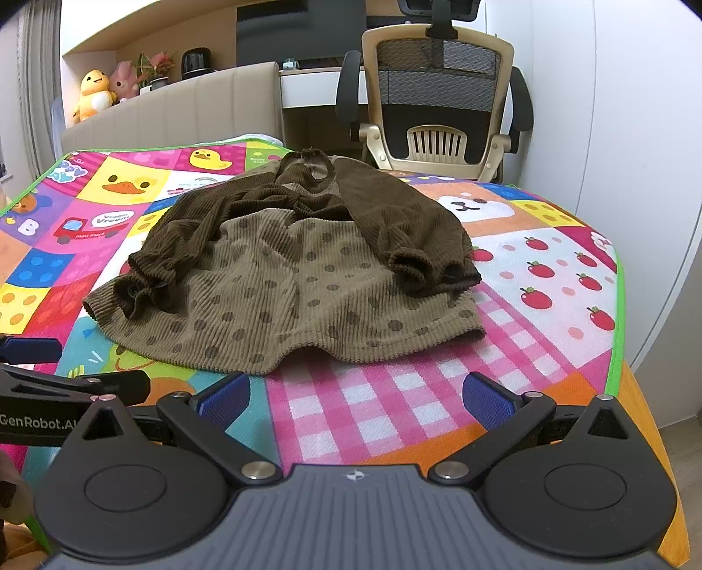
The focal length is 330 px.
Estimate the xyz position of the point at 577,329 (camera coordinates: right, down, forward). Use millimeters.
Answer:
(166, 25, 205)

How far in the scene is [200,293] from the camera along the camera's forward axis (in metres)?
0.235

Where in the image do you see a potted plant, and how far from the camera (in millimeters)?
(155,70), 1185 millimeters

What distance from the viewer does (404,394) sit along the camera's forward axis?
0.547 ft

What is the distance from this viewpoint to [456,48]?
0.692 meters

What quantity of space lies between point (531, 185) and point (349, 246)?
842 millimetres

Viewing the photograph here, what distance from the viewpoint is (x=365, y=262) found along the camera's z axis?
285 mm

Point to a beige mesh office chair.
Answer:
(439, 92)

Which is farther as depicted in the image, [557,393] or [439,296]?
[439,296]

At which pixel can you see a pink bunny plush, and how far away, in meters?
(124, 81), 1.290 meters

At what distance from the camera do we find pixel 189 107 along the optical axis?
3.688ft

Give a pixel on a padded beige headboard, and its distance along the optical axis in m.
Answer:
[176, 110], 1.128 m

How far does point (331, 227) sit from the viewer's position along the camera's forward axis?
308 millimetres

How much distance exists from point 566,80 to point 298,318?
2.856 ft

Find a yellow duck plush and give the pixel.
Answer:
(93, 94)

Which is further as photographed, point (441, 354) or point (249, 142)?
point (249, 142)

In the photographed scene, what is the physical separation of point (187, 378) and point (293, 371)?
2.84 inches

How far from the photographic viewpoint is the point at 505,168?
97.0 cm

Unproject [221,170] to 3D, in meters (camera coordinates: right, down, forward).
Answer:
(-0.350, -0.322, 0.741)

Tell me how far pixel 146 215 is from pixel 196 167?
0.333m

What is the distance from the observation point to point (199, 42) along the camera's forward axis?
4.295 ft

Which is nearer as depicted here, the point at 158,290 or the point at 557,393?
the point at 557,393
